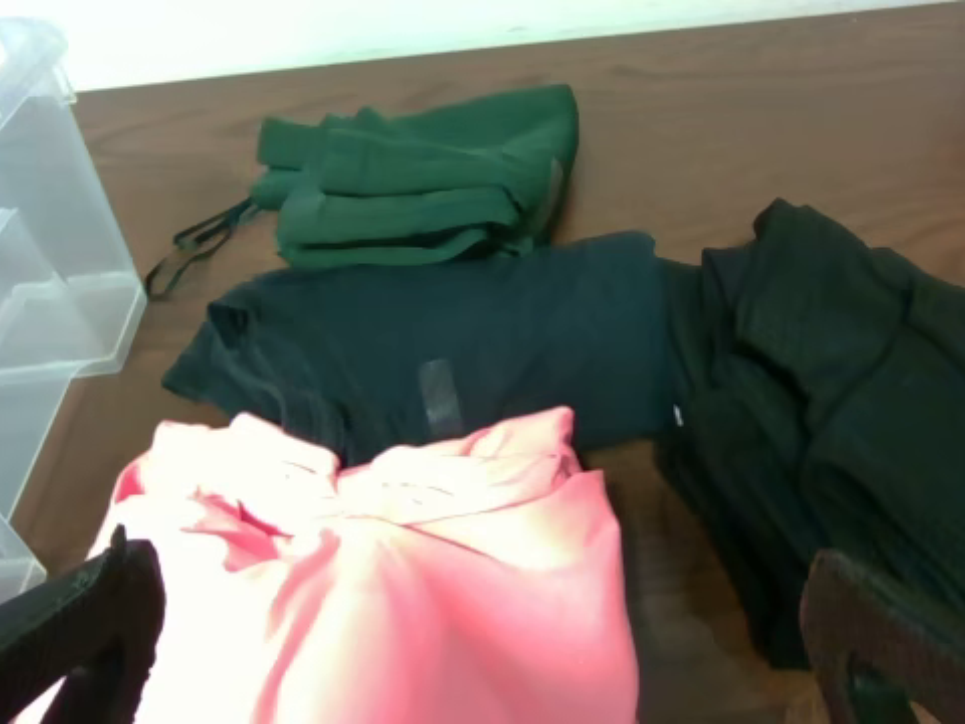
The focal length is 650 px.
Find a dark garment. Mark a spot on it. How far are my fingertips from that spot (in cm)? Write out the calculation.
Where the fingertips would meet: at (479, 599), depth: about 9.5 cm
Dark garment: at (376, 354), depth: about 26.3 cm
Ahead = object depth - fingertip depth = 26.3 - 9.5 = 16.8 cm
Right of the fingertips: about -4.1 cm
Down from the fingertips: about -3.7 cm
Total distance = sqrt(ahead^2 + right^2 + down^2) = sqrt(16.8^2 + (-4.1)^2 + (-3.7)^2) = 17.7 cm
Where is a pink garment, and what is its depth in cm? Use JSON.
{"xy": [395, 590], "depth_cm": 19.2}
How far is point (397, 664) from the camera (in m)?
0.173
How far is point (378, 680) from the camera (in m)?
0.169
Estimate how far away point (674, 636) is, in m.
0.217
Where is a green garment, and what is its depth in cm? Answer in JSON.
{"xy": [431, 188], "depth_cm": 30.0}
